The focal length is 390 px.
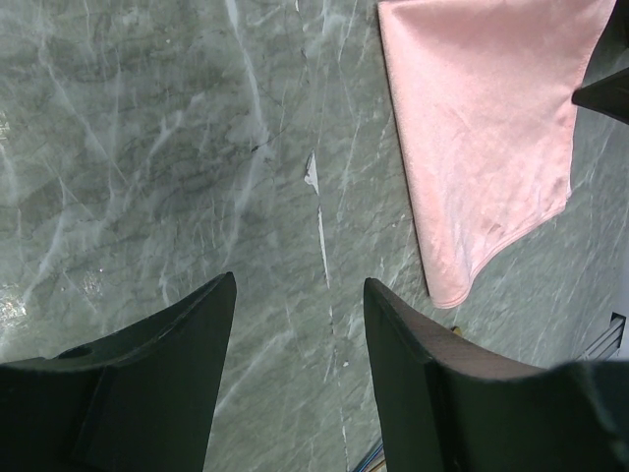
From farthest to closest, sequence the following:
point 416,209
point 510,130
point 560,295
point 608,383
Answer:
point 560,295
point 510,130
point 416,209
point 608,383

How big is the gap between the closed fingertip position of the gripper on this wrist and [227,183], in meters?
0.097

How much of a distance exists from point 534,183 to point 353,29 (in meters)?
0.257

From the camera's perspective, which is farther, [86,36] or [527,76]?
[527,76]

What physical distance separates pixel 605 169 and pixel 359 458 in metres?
0.481

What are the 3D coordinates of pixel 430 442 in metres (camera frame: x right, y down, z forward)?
(0.020, 0.035, 0.065)

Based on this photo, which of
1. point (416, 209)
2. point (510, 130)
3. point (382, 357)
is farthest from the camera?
point (510, 130)

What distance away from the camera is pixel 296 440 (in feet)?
1.017

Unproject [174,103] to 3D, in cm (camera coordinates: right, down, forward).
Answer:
(-7.0, -6.8, 19.4)

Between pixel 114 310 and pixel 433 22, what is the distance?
267 millimetres

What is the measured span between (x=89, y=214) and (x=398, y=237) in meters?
0.219

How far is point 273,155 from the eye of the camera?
0.763 feet

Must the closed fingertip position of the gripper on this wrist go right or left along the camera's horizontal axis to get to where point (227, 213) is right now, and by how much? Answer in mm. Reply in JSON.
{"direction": "left", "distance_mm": 44}

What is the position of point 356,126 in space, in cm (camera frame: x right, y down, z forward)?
(2.9, -7.6, 26.1)

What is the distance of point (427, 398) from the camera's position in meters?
0.066

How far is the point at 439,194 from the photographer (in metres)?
0.296

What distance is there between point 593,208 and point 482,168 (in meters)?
0.296

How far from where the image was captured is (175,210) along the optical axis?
0.208 meters

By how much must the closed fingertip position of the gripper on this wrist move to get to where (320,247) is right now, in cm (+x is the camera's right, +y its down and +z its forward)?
(1.1, -1.1, 12.2)

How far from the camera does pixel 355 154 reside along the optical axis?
266mm

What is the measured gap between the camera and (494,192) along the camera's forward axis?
0.356 m

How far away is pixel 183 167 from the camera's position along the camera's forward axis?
20.5 centimetres

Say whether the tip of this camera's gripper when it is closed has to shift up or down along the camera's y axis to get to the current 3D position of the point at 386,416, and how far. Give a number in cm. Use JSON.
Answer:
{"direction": "down", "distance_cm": 3.1}

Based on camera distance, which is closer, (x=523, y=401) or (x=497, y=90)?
(x=523, y=401)

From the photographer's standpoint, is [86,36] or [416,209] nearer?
[86,36]

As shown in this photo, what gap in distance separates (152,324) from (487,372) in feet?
0.243

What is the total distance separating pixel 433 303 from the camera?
0.353 metres
